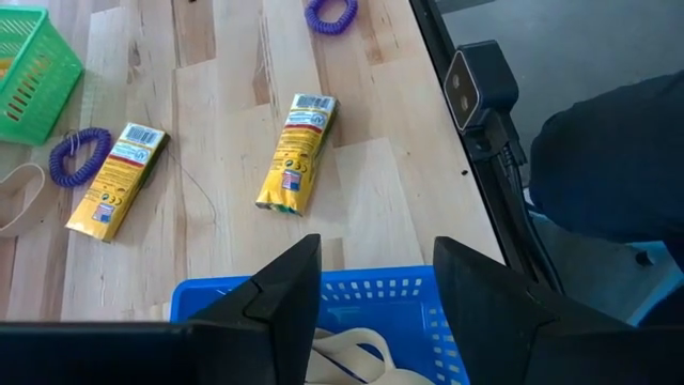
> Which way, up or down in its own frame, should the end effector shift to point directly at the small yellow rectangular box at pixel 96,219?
down
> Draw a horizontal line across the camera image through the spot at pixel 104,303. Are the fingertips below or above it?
above
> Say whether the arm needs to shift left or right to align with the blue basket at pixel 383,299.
right
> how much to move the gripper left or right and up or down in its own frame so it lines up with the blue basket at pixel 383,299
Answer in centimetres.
right by 1.4, down by 8.2
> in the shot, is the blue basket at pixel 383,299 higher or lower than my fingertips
lower
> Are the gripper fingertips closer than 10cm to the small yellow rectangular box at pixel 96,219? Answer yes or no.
no
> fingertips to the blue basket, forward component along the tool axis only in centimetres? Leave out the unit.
8.7
